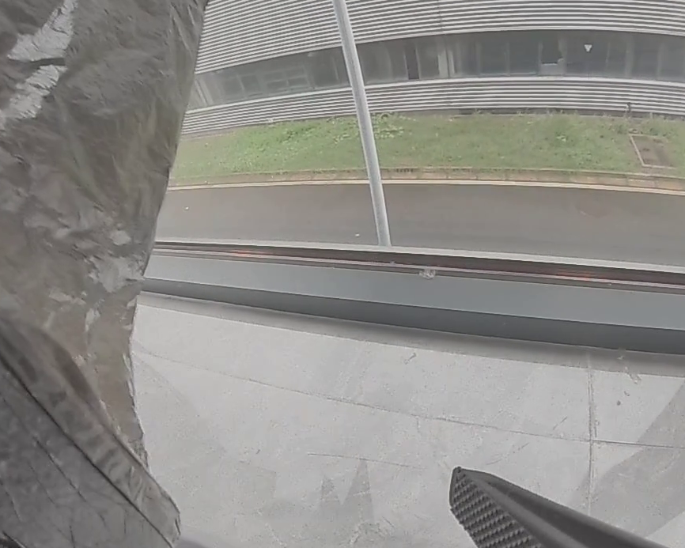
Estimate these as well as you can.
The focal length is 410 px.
nearer of the spot at pixel x=362, y=484 and the spot at pixel x=220, y=264: the spot at pixel x=362, y=484
camera range to the spot at pixel x=275, y=542: 39.1cm
lens-to-spot at pixel x=315, y=271 distance: 60.5cm
more distant: the spot at pixel x=178, y=311 or the spot at pixel x=520, y=403: the spot at pixel x=178, y=311
